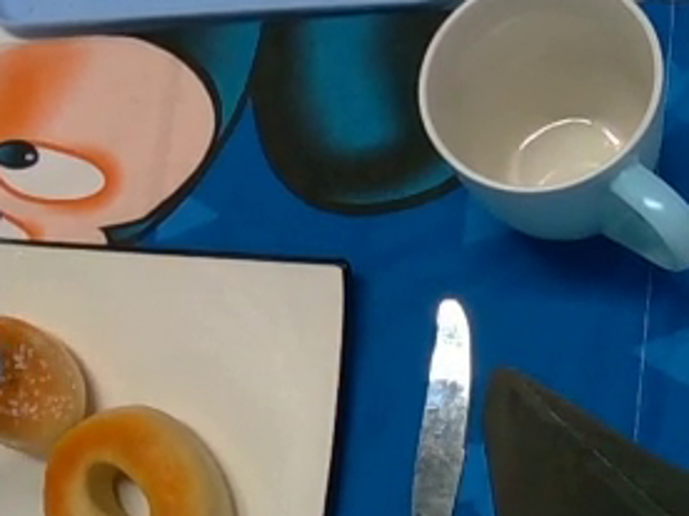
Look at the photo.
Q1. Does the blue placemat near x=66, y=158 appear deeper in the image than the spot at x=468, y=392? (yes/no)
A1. Yes

